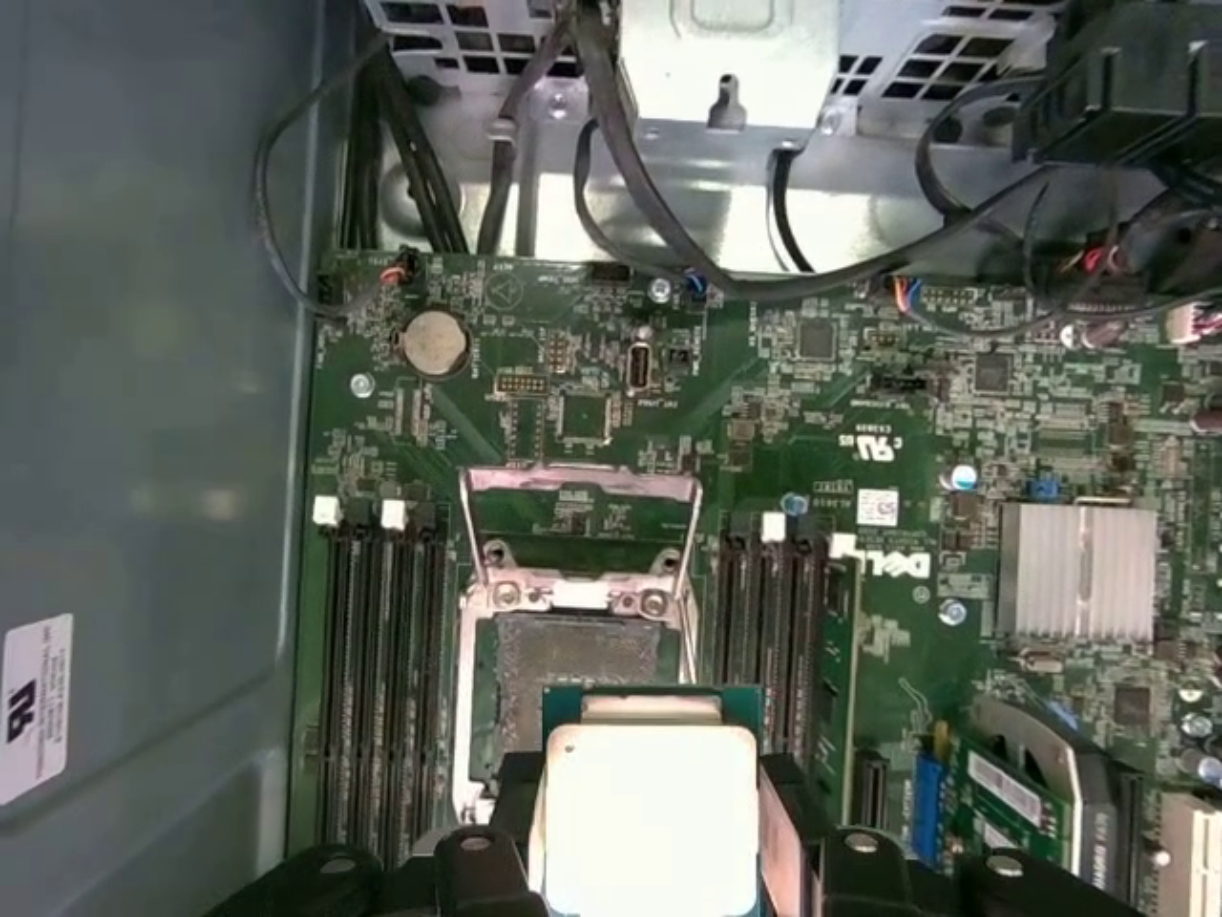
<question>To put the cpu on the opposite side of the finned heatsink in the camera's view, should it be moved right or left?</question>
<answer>right</answer>
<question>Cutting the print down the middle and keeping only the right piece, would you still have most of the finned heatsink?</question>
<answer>yes</answer>
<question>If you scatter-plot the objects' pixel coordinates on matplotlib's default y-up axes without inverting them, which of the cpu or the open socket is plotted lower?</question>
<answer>the open socket</answer>
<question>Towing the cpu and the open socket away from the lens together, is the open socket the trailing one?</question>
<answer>no</answer>
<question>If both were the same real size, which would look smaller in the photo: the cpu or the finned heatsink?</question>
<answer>the finned heatsink</answer>
